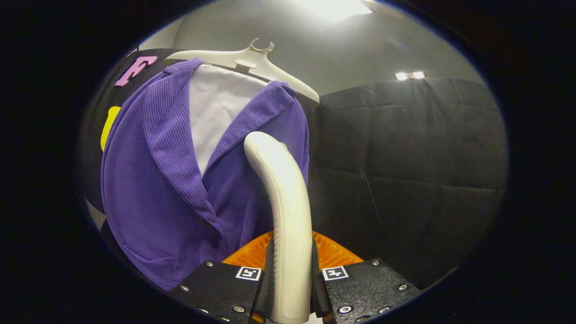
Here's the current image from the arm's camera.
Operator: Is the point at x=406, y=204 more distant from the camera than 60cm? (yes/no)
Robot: No
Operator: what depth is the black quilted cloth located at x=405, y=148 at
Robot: 40.3cm
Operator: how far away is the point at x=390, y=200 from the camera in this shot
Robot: 40.9cm
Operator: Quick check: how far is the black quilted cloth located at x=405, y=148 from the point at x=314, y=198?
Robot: 47.1cm
